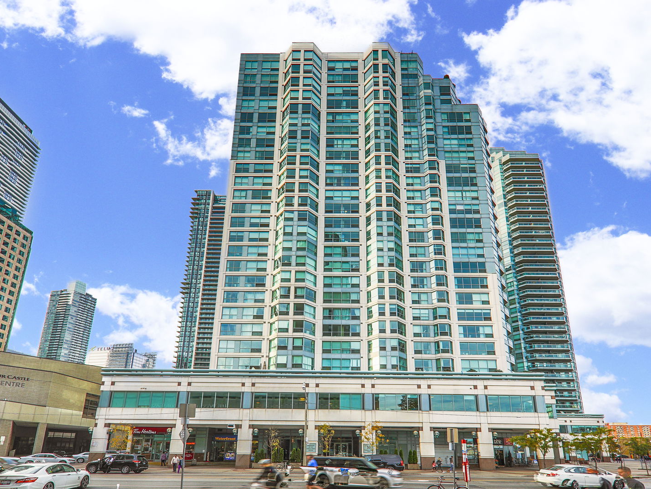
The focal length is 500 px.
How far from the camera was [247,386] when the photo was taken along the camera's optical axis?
213 ft

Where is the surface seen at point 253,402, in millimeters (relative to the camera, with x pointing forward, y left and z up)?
(64509, 9211, -20367)

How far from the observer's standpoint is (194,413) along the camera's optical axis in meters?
24.3

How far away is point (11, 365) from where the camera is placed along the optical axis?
73.3m

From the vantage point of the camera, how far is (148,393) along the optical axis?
64351 millimetres

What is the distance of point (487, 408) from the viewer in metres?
63.9

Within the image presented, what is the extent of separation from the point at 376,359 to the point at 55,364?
5083 centimetres

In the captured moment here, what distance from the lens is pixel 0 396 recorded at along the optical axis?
67.5m

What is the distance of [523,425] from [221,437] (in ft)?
133

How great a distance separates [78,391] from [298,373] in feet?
121

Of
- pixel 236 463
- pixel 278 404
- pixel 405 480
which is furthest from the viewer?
pixel 278 404

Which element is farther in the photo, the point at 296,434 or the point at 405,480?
the point at 296,434

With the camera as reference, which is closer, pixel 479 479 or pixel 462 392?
pixel 479 479

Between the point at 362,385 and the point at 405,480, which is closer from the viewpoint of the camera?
the point at 405,480

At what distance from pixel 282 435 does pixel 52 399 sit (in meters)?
33.3

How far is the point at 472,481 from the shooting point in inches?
1505

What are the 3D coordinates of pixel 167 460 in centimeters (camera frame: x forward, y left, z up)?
(5892, 1845, -2528)

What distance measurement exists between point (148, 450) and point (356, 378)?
29.3 metres

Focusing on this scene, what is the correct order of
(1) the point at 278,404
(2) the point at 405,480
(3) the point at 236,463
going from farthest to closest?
(1) the point at 278,404 > (3) the point at 236,463 > (2) the point at 405,480

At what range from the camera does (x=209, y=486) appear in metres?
30.1

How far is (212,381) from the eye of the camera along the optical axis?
6493cm

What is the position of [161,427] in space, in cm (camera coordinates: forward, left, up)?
(6410, 2088, -2325)

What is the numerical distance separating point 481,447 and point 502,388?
7952 millimetres
